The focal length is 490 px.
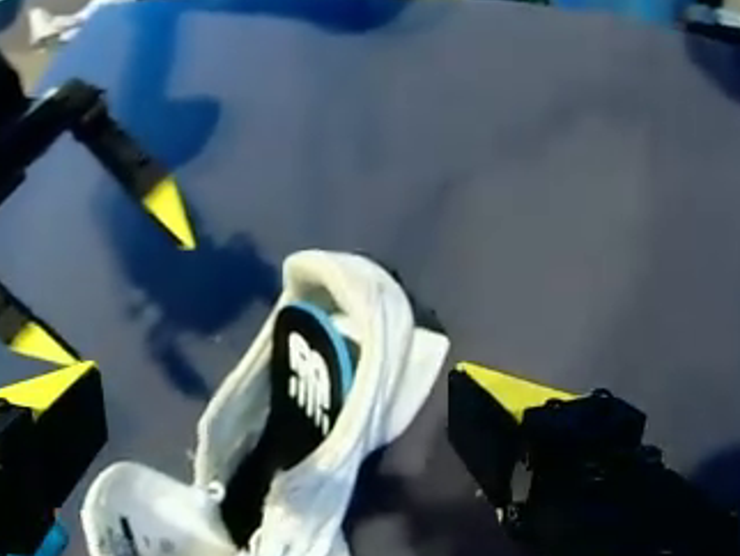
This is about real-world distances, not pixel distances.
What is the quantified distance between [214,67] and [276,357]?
405 millimetres

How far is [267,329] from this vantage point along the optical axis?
0.267 metres

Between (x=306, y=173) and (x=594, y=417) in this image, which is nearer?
(x=594, y=417)

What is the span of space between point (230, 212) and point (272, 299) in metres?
0.101

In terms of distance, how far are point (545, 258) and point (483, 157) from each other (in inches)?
3.79

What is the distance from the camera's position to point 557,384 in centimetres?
28.9

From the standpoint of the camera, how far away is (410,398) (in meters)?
0.293

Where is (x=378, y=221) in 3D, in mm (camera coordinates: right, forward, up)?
(6, 371, 43)

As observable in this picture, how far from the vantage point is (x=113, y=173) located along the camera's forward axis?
0.225m

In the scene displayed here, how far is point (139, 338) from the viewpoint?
0.397 metres

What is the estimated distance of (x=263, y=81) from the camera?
1.566 feet

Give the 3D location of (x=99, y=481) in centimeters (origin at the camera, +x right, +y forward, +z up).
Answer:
(-10.7, 17.1, -9.2)

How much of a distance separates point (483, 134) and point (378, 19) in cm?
19.5

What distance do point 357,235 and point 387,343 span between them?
0.141 m

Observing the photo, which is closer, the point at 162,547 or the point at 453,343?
the point at 162,547

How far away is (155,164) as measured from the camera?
22.9 centimetres

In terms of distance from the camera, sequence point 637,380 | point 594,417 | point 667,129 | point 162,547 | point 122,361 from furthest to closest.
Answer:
point 122,361 → point 667,129 → point 637,380 → point 162,547 → point 594,417

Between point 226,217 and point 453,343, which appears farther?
point 226,217

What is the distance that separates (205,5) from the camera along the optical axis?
58.8cm

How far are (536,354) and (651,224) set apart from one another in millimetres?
123

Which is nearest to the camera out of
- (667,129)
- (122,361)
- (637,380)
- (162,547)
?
(162,547)

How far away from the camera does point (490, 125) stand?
14.63 inches

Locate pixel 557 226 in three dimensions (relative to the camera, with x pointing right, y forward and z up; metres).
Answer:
(0.133, 0.325, 0.031)
